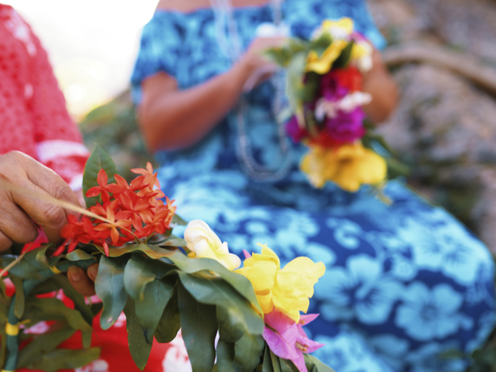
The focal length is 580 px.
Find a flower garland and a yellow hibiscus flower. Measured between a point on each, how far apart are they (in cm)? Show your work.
Flower garland: pixel (332, 107), depth ≈ 97.4 cm
Yellow hibiscus flower: pixel (282, 282), depth ≈ 52.8 cm
Difference in the image plane ≈ 29.9 cm
Depth difference = 97.4 - 52.8 = 44.6 cm
Distance = √(difference in the image plane² + depth difference²) = √(29.9² + 44.6²) = 53.7 cm
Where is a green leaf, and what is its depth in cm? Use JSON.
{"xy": [197, 336], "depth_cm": 51.2}
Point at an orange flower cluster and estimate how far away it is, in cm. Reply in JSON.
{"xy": [121, 212], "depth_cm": 51.0}
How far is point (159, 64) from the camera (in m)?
1.140
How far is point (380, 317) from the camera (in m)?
0.958
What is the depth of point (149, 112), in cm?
113.0
